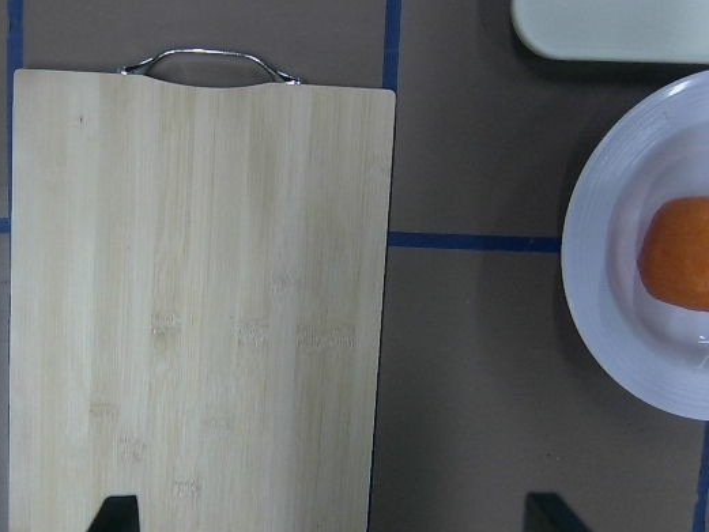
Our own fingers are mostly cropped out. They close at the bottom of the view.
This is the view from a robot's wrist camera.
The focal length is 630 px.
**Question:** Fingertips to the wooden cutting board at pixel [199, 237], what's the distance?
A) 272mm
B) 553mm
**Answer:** A) 272mm

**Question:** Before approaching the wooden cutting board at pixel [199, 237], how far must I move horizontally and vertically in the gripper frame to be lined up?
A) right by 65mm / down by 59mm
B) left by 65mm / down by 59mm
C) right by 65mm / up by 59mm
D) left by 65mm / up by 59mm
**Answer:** D) left by 65mm / up by 59mm

